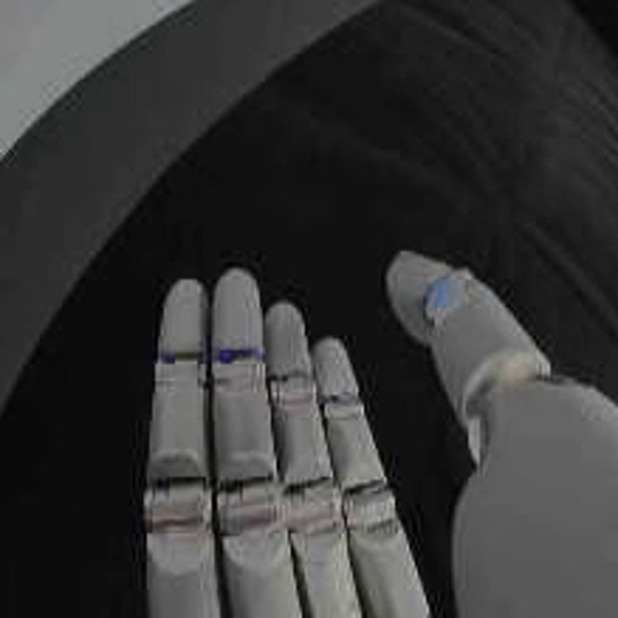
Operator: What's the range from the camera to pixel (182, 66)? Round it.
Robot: 11 inches
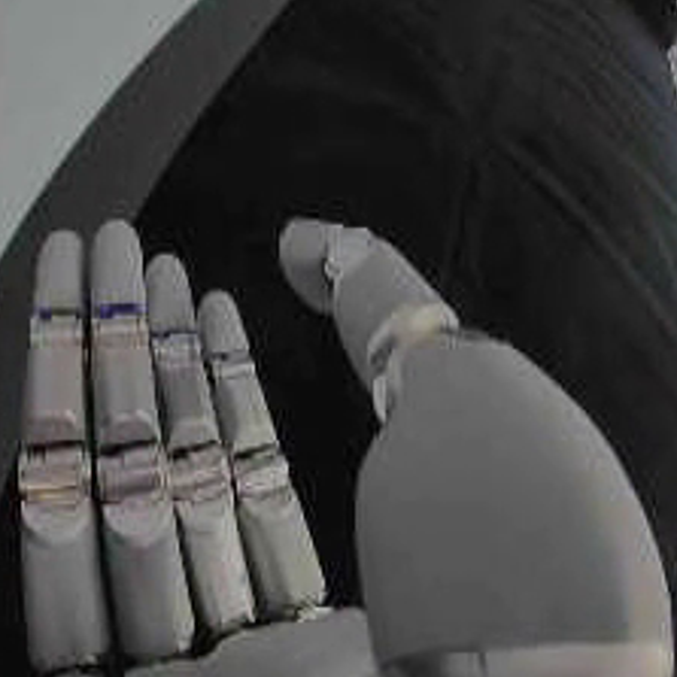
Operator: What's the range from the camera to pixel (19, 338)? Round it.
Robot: 8 inches
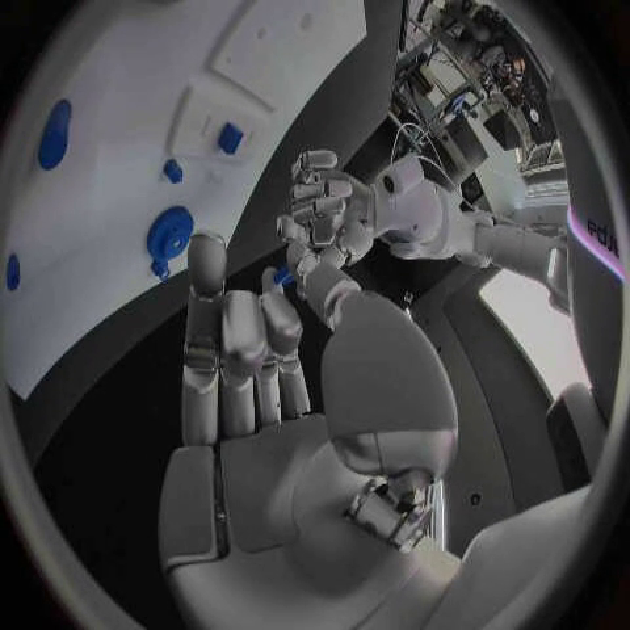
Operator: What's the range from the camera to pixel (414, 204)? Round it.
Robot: 8 inches
